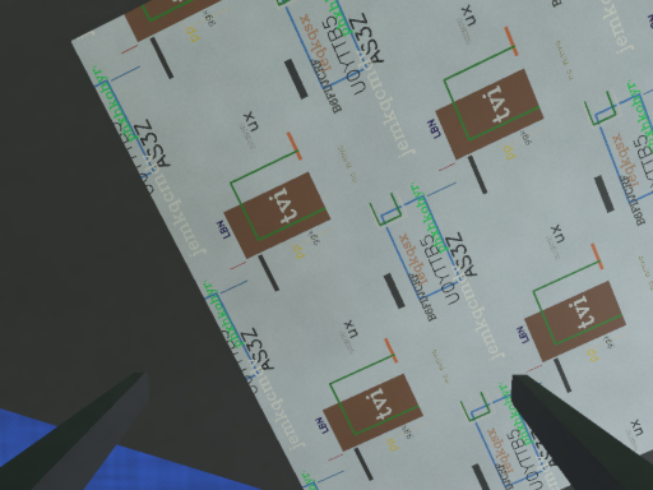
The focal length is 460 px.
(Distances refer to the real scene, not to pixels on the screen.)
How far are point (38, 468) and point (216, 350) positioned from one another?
82mm

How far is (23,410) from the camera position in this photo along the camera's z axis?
0.160m

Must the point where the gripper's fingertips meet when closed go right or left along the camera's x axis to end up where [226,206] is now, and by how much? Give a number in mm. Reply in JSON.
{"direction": "left", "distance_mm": 34}

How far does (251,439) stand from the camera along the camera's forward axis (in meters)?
0.162

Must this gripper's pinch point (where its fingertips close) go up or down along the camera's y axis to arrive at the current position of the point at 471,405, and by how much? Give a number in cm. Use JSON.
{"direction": "down", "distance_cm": 2.0}

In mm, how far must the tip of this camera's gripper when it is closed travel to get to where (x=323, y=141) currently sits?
77

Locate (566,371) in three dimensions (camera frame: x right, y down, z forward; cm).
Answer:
(8.4, 4.4, 16.0)

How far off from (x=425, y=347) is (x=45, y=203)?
13.6 centimetres

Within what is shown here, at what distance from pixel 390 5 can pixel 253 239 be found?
8.6 cm

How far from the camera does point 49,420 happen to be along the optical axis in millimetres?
160

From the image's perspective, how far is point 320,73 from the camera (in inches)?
5.77

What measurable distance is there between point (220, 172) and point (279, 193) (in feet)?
0.068

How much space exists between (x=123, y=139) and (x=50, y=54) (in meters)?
0.034

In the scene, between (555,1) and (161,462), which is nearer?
(555,1)

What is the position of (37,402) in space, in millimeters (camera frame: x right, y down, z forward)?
(-101, 55, 160)

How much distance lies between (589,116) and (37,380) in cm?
20.6

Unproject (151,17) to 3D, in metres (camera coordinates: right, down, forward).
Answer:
(-0.055, -0.072, 0.144)

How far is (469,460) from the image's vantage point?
0.164m

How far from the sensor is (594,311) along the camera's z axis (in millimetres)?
157

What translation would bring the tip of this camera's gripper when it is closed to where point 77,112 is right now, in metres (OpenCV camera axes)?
(-0.081, -0.079, 0.030)

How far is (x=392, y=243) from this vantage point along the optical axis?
154 mm

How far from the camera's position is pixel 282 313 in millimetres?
156

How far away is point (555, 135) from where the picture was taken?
150 mm
